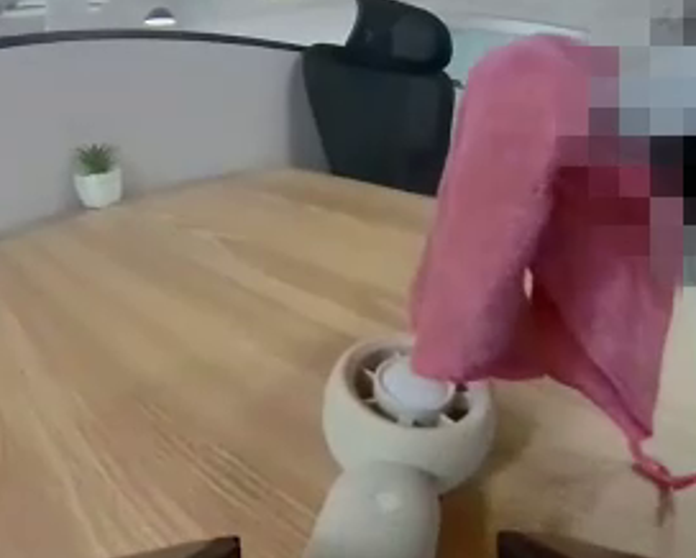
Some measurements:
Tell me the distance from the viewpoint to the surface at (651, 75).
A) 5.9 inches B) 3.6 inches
B
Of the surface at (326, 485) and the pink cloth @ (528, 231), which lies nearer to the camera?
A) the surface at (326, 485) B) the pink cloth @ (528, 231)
B
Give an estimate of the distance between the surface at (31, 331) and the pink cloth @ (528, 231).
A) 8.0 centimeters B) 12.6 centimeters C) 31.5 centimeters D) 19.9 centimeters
C
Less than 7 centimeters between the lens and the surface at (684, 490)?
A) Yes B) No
B
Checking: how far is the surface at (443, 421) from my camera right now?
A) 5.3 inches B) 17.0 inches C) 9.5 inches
A
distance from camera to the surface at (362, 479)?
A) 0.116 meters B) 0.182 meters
A
